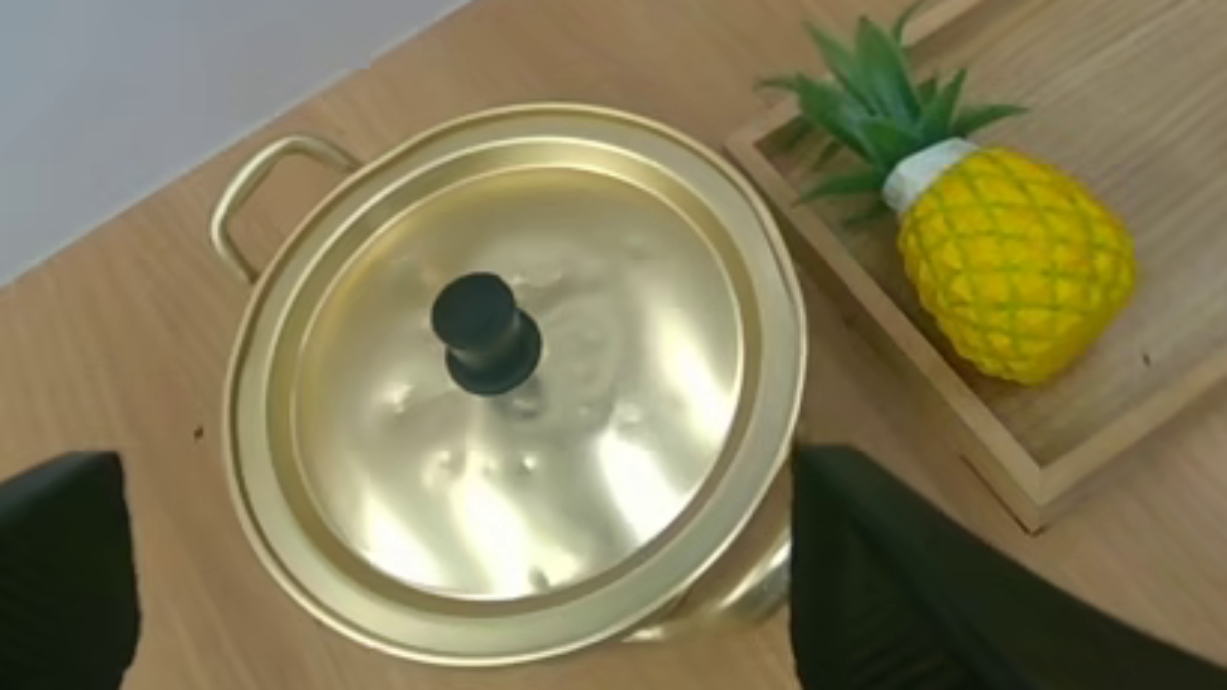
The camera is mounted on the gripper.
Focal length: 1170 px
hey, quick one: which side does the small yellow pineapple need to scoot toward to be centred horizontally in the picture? left
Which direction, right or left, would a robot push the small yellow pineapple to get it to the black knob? left
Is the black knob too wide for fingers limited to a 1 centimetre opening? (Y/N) Y
